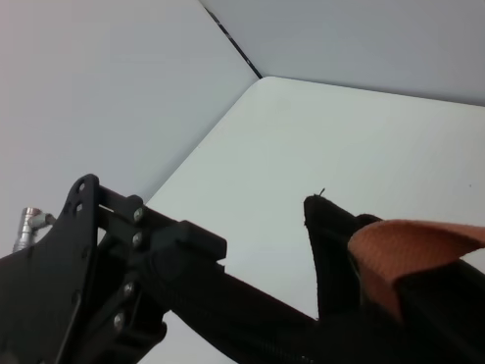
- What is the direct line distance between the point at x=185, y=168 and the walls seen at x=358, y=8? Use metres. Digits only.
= 0.314
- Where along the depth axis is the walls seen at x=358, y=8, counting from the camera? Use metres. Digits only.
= 0.511
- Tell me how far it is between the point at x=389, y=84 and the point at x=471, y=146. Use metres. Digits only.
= 0.133
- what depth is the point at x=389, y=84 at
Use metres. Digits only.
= 0.589
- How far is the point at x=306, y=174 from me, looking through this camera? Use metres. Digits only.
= 0.588
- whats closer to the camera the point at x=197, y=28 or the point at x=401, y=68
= point at x=401, y=68
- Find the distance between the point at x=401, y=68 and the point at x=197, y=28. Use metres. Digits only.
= 0.288
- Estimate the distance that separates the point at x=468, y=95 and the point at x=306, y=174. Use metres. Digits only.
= 0.169
